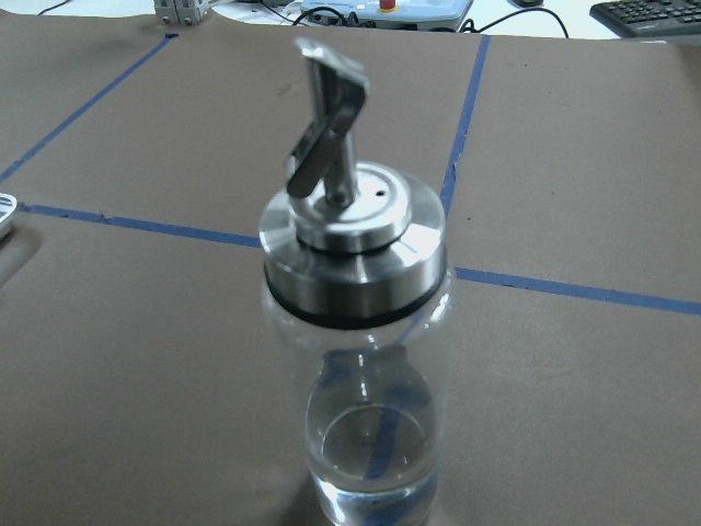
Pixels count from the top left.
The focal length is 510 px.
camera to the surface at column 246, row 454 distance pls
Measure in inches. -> approx. 10.4 inches
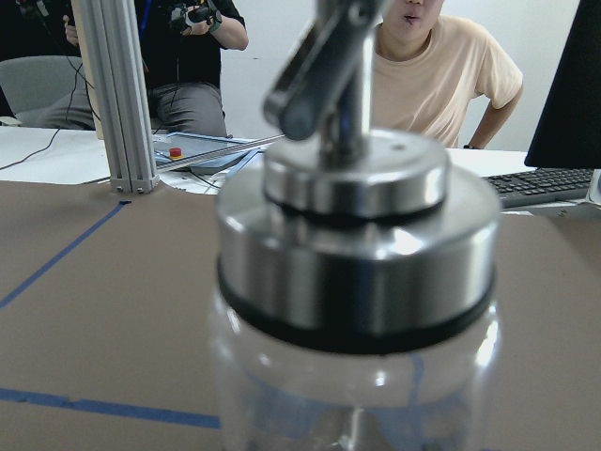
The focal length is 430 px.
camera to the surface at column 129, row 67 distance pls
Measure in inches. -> approx. 22.8 inches
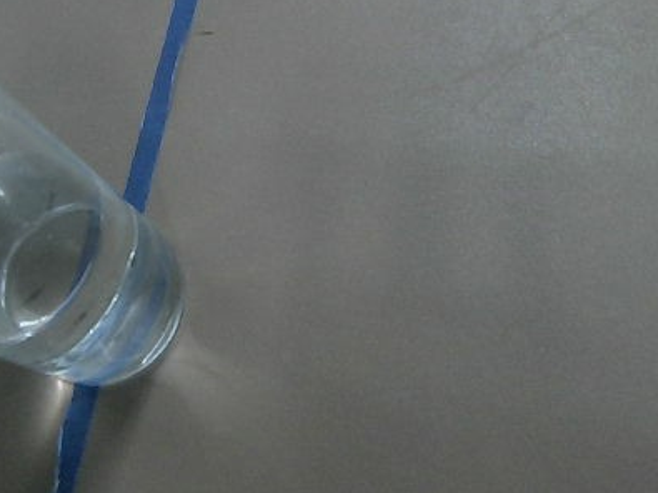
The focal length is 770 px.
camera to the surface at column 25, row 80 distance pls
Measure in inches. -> approx. 11.9 inches
